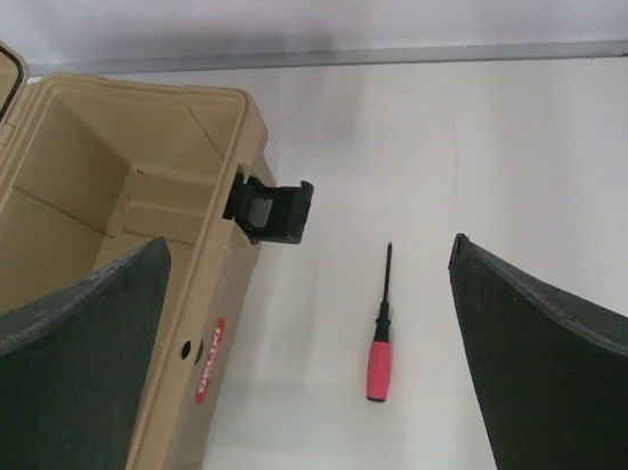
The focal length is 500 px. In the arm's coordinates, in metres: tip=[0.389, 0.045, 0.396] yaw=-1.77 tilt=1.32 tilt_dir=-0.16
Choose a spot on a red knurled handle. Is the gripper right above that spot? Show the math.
Red knurled handle: at (379, 360)
Spot straight below the gripper: (379, 366)
Offset right in the image ≈ 0.000 m
Offset up in the image ≈ 0.006 m
Image right, in the arm's axes = (cos(yaw), sin(yaw)) = (cos(-1.77), sin(-1.77)) = (-0.198, -0.980)
Image up, in the arm's axes = (-sin(yaw), cos(yaw)) = (0.980, -0.198)
Move = offset right · image right + offset up · image up = 0.000 · (-0.198, -0.980) + 0.006 · (0.980, -0.198) = (0.006, -0.001) m
Goal = tip + move = (0.389, 0.045) + (0.006, -0.001) = (0.395, 0.044) m
Length of the move = √(0.006² + (-0.001)²) = 0.006 m
Lined up (within 0.02 m)? 0.006 < 0.02, so yes
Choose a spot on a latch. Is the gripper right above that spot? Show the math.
Latch: at (268, 211)
Spot straight below the gripper: (379, 366)
Offset right in the image ≈ -0.084 m
Offset up in the image ≈ 0.121 m
Image right, in the arm's axes = (cos(yaw), sin(yaw)) = (cos(-1.77), sin(-1.77)) = (-0.198, -0.980)
Image up, in the arm's axes = (-sin(yaw), cos(yaw)) = (0.980, -0.198)
Move = offset right · image right + offset up · image up = -0.084 · (-0.198, -0.980) + 0.121 · (0.980, -0.198) = (0.135, 0.058) m
Goal = tip + move = (0.389, 0.045) + (0.135, 0.058) = (0.524, 0.103) m
Length of the move = √(0.135² + 0.058²) = 0.147 m
Lined up (within 0.02 m)? 0.147 ≥ 0.02, so no
